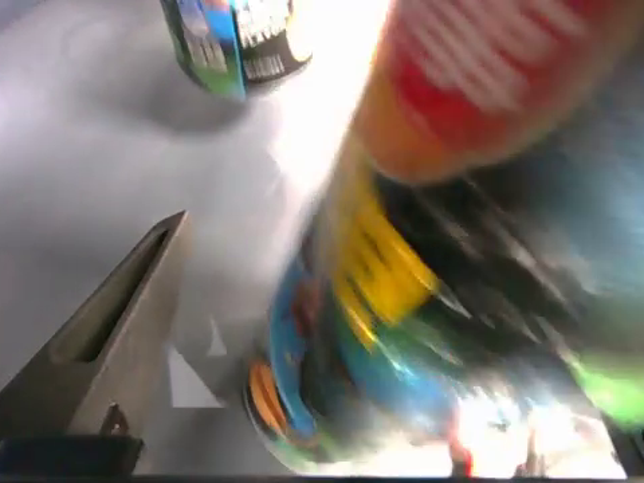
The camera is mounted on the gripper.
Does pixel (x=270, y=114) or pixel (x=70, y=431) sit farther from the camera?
pixel (x=270, y=114)
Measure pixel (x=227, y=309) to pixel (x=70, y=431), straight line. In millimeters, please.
124 millimetres
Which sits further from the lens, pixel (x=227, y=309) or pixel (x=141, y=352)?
pixel (x=227, y=309)
